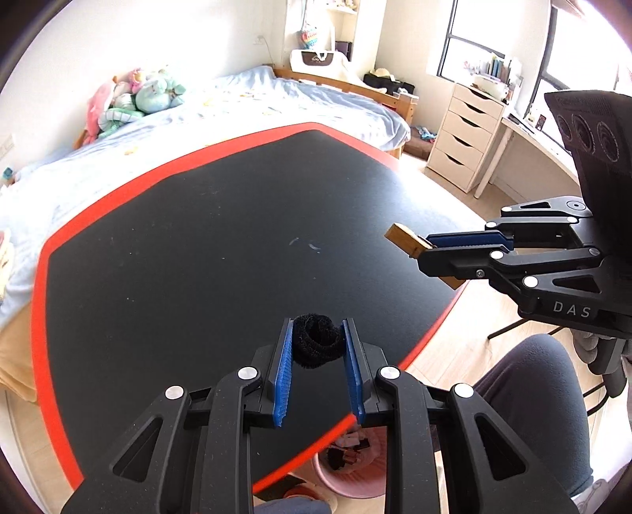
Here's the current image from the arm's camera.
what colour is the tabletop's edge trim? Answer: The edge trim is red.
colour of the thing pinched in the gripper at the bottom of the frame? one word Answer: Black
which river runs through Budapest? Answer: The Danube
Need depth of the surface at (268, 156) from the camera. No need to be exact. Answer: 403mm
Which of the surface at (115, 284) and the surface at (132, 355) is at the front, depth-wise? Answer: the surface at (132, 355)
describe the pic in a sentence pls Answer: A gripper holds a fuzzy dark item over a table in a bright bedroom, with a second gripper holding a wooden piece at the right and a bed and drawers behind.
what is distance of the surface at (368, 294) to the camera
No need to be exact. Answer: 245mm
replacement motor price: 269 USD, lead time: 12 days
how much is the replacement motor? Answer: 269 USD
What depth does the camera see the desk at pixel (198, 237) at? No need to be exact. Answer: 269mm
